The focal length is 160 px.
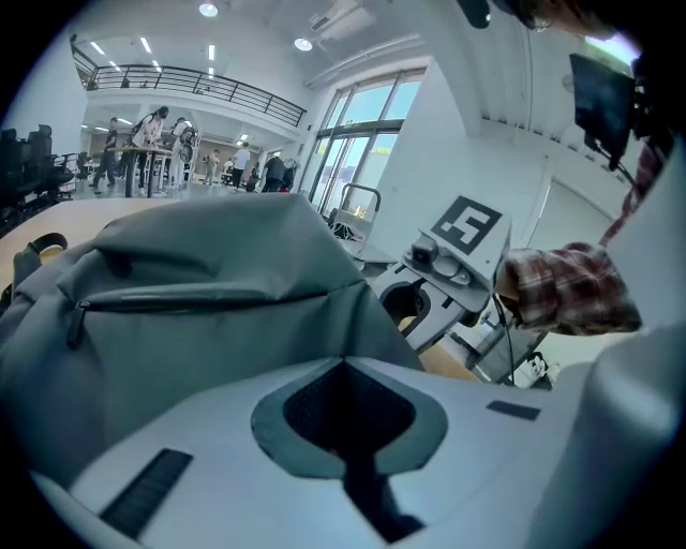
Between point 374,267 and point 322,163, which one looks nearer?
point 374,267

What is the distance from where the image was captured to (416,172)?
228.0cm

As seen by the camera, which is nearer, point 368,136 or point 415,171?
point 415,171

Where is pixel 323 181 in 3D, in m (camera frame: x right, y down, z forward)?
(-0.545, -2.916, 4.486)

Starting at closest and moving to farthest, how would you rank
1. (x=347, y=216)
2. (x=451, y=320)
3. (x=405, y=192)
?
(x=451, y=320) < (x=347, y=216) < (x=405, y=192)

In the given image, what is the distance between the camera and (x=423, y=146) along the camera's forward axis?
2121 millimetres

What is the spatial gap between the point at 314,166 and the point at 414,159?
12.079 ft

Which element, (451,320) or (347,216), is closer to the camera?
(451,320)

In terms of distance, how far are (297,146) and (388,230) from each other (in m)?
5.233

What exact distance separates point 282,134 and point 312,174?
226.8 centimetres

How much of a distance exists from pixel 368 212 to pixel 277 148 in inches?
242.69

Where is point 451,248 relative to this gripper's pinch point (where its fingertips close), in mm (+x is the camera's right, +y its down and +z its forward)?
(102, -82, 31)

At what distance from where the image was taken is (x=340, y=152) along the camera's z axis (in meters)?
3.912

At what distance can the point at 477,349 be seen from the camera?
5.264 feet

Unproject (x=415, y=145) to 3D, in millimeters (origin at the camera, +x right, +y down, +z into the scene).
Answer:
(1305, -2324, 2223)

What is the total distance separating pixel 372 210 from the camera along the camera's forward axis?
9.772 feet

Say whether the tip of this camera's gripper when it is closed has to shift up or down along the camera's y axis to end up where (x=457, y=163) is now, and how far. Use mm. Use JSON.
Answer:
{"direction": "up", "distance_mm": 1748}

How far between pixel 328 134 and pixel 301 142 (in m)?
1.188

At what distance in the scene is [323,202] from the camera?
4.435 metres

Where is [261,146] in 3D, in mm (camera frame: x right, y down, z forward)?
(-3618, -5933, 5673)

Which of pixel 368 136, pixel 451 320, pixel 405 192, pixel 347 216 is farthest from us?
pixel 368 136

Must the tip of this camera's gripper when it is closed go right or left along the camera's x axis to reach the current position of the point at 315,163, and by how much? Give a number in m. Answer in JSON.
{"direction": "left", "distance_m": 0.859}

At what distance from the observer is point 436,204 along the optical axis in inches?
82.77

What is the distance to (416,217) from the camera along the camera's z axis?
2352 mm

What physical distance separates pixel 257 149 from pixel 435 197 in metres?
7.896

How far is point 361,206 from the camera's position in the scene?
3554 millimetres

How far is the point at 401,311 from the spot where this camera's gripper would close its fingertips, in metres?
0.122
